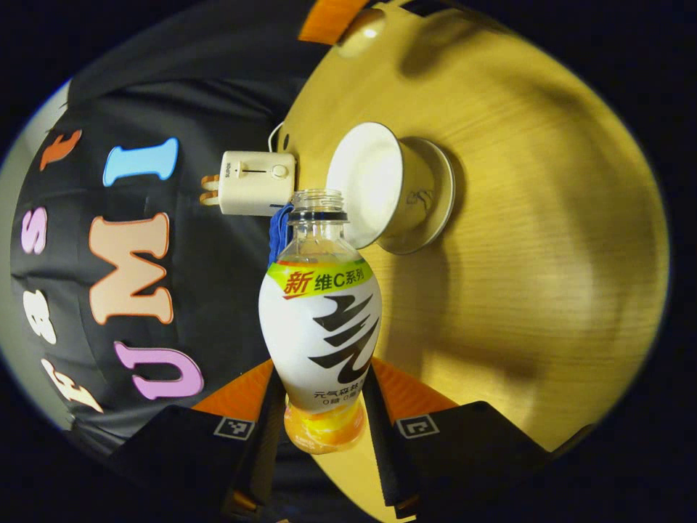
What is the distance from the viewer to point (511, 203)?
0.10 meters

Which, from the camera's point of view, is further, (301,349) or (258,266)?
(258,266)

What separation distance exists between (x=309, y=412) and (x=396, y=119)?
0.865 ft

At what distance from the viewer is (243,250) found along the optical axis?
65.4cm

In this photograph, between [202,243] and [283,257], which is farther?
[202,243]

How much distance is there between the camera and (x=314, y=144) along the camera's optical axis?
371mm

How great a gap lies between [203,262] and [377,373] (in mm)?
654

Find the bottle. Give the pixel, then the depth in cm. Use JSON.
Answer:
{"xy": [321, 327], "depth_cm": 8.1}

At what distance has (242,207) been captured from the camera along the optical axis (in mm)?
443

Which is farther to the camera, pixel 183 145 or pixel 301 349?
pixel 183 145

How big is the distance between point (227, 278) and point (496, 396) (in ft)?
2.28

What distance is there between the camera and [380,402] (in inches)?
3.40

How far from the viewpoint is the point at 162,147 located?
49.9 centimetres

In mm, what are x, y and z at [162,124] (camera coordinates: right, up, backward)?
(-608, 546, -462)

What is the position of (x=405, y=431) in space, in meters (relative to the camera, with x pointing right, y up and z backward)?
(0.022, -0.066, -0.059)

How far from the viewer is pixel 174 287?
0.54 metres

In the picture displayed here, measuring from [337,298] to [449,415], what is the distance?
70 millimetres

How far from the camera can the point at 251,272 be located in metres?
0.66
